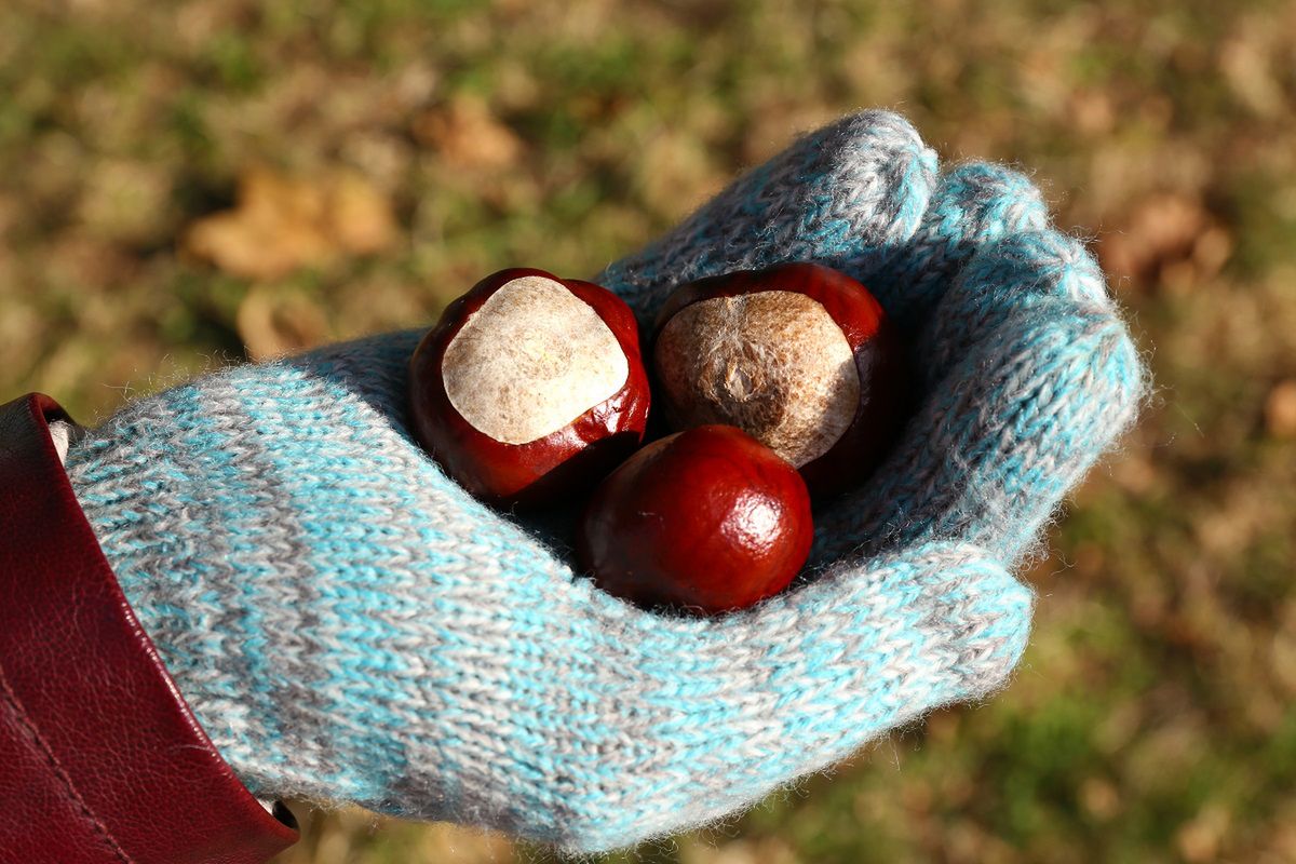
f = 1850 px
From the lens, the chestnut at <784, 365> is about 27.5 centimeters away.
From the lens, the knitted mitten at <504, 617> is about 24.8 centimeters away.
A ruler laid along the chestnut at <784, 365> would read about 3.9 centimeters.
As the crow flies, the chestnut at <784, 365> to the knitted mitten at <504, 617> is 5.9 centimeters.
